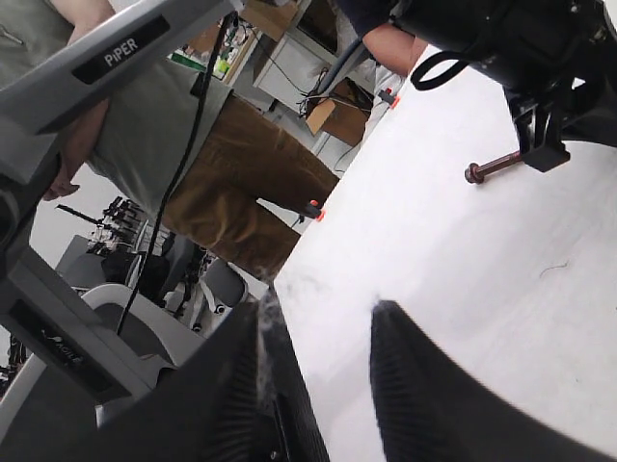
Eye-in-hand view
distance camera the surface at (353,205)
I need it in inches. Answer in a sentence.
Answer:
The z-distance from the camera to the surface at (353,205) is 22.9 inches.
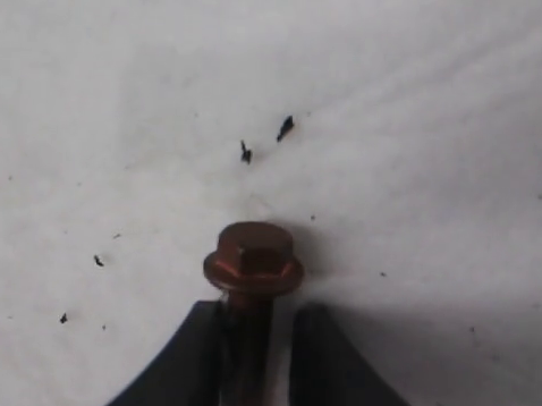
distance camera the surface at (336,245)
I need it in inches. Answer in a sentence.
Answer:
The z-distance from the camera to the surface at (336,245) is 4.5 inches.
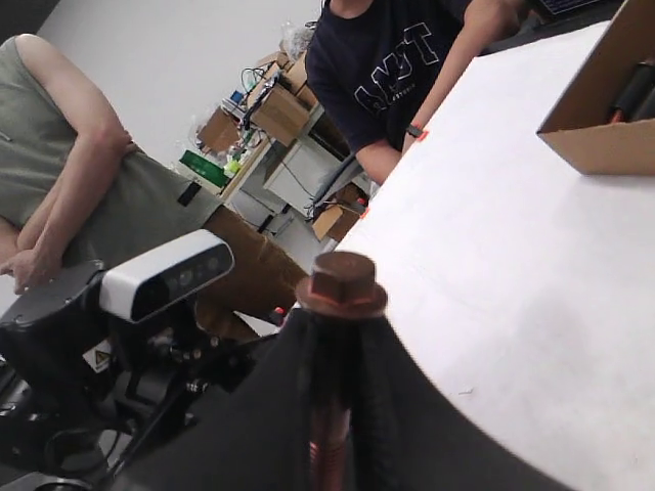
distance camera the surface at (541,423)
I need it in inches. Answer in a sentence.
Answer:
The z-distance from the camera to the surface at (541,423) is 10.4 inches.
